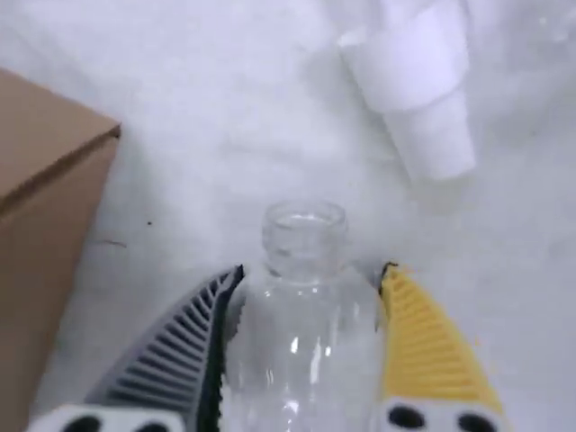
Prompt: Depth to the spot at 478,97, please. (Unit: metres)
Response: Roughly 0.121 metres

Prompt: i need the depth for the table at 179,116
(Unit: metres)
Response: Roughly 0.120 metres

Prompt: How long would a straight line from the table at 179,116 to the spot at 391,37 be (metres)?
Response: Roughly 0.062 metres

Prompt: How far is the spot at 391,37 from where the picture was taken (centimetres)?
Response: Roughly 10.0 centimetres

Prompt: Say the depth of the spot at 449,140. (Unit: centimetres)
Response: Roughly 11.6 centimetres

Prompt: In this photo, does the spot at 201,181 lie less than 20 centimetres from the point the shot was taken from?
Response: Yes

